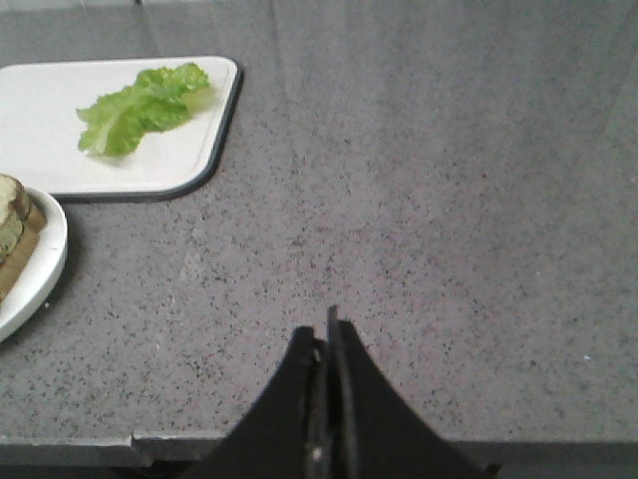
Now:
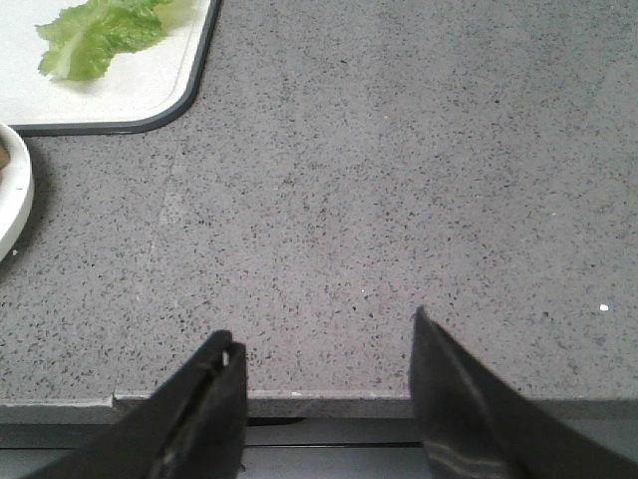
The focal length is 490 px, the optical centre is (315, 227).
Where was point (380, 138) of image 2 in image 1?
[379, 205]
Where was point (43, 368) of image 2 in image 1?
[68, 410]
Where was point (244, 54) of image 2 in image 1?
[259, 134]
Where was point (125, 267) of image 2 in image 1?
[147, 319]
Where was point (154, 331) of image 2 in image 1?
[171, 377]
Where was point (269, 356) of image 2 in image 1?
hidden
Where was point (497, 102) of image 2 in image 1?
[485, 176]
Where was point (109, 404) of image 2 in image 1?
[128, 444]
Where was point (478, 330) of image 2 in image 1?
[471, 377]
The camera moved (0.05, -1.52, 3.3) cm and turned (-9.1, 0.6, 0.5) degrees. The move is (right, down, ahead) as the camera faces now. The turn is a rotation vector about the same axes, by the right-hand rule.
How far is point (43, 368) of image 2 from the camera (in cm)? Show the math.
Same point in image 1: (68, 410)
Lens distortion: small
With the camera's turn undone = (68, 410) rotated by (9.1, -0.6, -0.5) degrees = (74, 328)
Parallax in y = 328 - 368 = -40 px
Pixels from centre = 328 - 227 = 101 px
Depth = (focal length * move down - pixels from centre * move ahead) / parallax = (490 * (-1.52) - 101 * 3.3) / (-40) = (-744.8 - 333.3) / (-40) = -1078.1 / (-40) = 27.0 cm
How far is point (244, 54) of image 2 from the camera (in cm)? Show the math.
Same point in image 1: (259, 134)
Lens distortion: small
With the camera's turn undone = (259, 134) rotated by (9.1, -0.6, -0.5) degrees = (250, 51)
Parallax in x = 250 - 244 = 6 px, too small to triangulate
Estimated depth: about 42.1 cm
